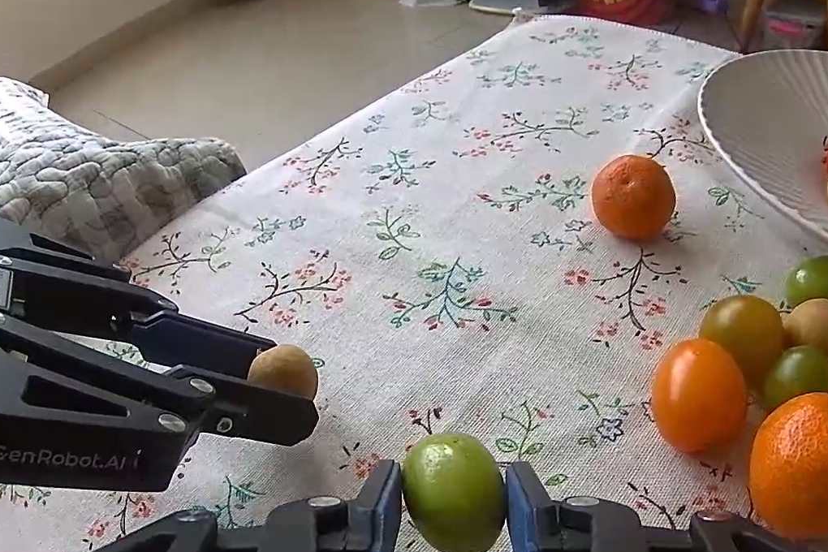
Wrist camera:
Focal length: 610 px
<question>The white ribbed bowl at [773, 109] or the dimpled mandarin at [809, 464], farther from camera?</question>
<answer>the white ribbed bowl</answer>
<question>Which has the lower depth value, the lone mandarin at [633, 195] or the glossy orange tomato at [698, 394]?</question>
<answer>the glossy orange tomato</answer>
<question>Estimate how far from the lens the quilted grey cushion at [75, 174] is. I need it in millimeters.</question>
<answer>about 292 millimeters</answer>
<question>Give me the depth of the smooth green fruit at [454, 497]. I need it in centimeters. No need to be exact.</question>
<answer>about 12 centimeters</answer>
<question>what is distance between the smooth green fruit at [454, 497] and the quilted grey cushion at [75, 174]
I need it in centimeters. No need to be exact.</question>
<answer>about 30 centimeters</answer>
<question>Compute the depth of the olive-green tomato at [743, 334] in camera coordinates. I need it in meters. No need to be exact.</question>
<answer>about 0.19 meters</answer>
